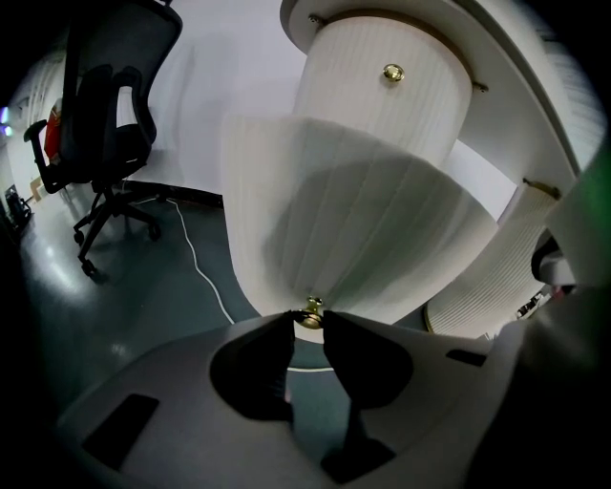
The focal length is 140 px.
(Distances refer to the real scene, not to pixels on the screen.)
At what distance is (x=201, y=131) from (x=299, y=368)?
1.029m

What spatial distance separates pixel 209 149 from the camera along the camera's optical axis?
1.827 ft

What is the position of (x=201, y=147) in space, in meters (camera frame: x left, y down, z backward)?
(0.524, -0.491, -0.548)

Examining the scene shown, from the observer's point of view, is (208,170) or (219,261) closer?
(219,261)

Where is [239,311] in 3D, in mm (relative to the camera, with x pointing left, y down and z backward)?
(209, 210, -402)

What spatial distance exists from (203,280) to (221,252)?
14.4 centimetres

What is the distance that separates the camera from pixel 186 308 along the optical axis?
355mm

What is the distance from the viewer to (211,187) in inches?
26.91

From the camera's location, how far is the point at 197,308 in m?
0.368

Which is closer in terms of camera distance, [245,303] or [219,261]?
[245,303]

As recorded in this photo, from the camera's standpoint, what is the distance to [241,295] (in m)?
0.443

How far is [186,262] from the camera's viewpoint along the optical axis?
1.535ft

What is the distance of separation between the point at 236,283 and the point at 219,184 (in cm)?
54.9

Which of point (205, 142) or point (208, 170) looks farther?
point (208, 170)

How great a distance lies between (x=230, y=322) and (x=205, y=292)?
13.8 cm

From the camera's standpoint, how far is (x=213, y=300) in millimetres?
403

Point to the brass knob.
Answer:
[311, 310]

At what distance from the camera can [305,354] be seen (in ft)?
1.158
